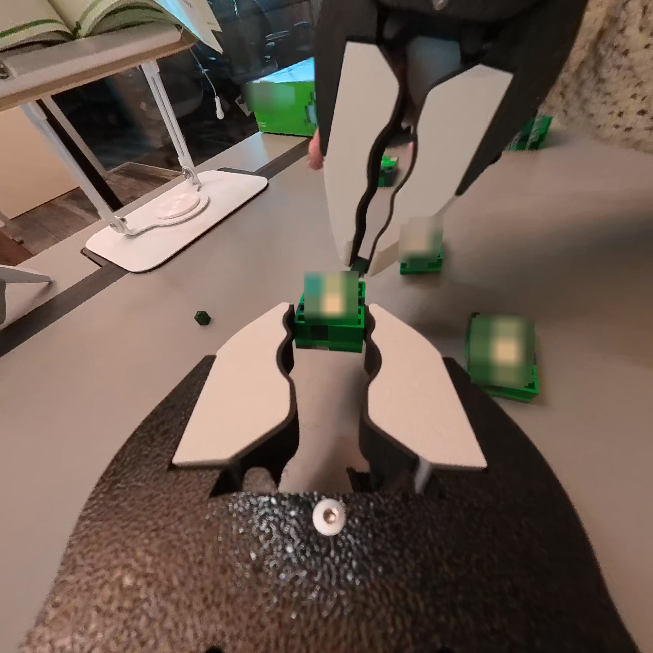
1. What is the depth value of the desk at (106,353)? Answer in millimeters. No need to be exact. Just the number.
235
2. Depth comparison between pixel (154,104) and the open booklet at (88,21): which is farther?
pixel (154,104)
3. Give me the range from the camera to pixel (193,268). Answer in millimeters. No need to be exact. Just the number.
294
